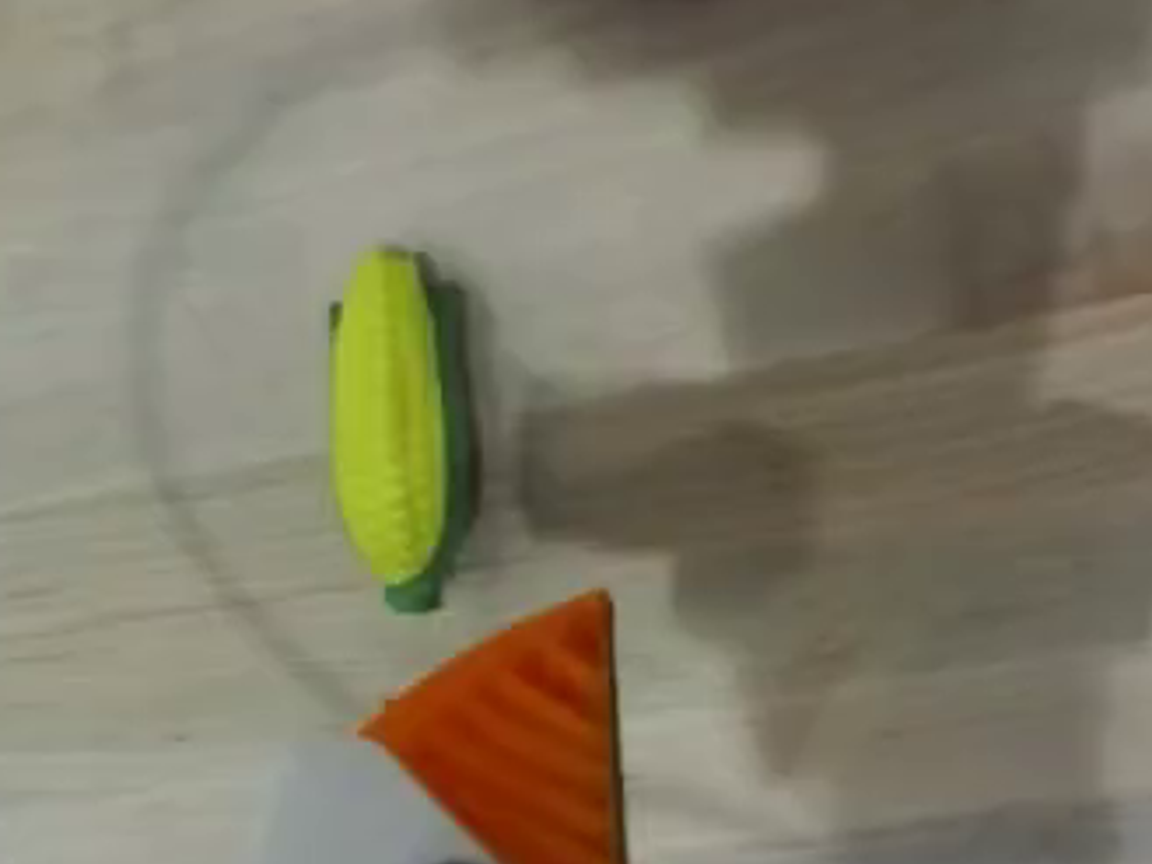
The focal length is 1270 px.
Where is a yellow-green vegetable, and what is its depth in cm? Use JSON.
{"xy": [393, 421], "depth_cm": 32.0}
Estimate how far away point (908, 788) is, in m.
0.368
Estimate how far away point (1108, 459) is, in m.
0.333
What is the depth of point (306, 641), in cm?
37.3
